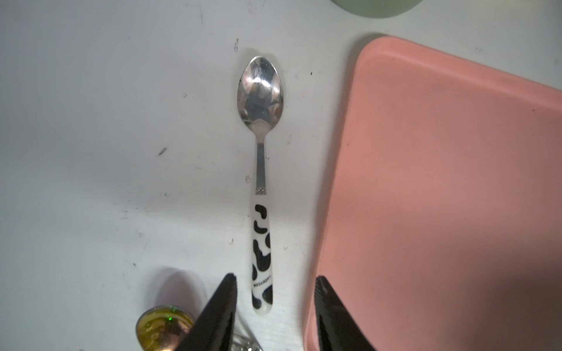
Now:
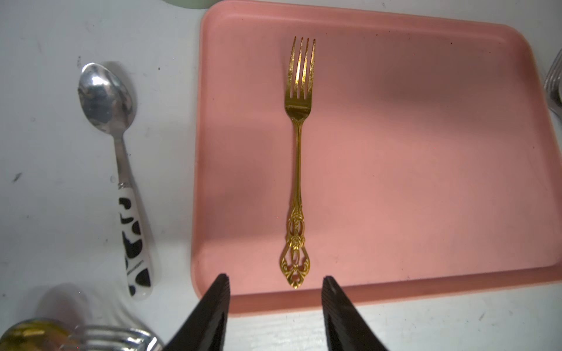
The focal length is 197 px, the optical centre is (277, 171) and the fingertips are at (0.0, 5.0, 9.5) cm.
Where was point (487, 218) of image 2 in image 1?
out of view
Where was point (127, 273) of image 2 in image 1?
[255, 284]
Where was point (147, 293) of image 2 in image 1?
[267, 309]
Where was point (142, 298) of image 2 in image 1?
[262, 313]
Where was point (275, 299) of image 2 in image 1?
out of view
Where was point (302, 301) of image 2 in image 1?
out of view
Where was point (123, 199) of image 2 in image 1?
[260, 207]
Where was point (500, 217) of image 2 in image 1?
out of view
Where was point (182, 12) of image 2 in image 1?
[345, 17]
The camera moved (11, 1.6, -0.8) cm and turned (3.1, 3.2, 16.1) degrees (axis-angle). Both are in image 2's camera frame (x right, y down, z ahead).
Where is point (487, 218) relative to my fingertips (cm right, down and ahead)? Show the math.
Match in image 1: out of view, so can't triangulate
Depth by eye ≈ 20.2 cm
Right of the camera ≈ 21.6 cm
Down from the camera ≈ 4.5 cm
Offset = (right, down, depth) - fingertips = (21.6, 4.5, 20.2) - (0.0, 5.0, 9.5) = (21.6, -0.5, 10.7) cm
If I closed now, would that point be between the fingertips? no
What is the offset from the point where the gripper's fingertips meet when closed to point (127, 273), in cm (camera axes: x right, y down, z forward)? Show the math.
Match in image 1: (255, 284)
Lens distortion: small
Without the rotation = (255, 284) rotated by (-3.1, -3.2, -16.1) degrees = (278, 302)
Shift in x = 278 - 127 = 151 px
Pixels from centre = 278 - 277 = 1 px
Depth = (focal length · move right - pixels from centre · move ahead) / shift = (197 · 11 - 1 · (-0.8)) / 151 = (2167 - (-0.8)) / 151 = 2167.8 / 151 = 14.4 cm
Right of the camera ≈ -11.0 cm
Down from the camera ≈ 7.0 cm
Offset = (right, down, depth) - fingertips = (-11.0, 7.0, 14.4) - (0.0, 5.0, 9.5) = (-11.0, 2.0, 4.9) cm
If I closed now, would that point be between the fingertips? no
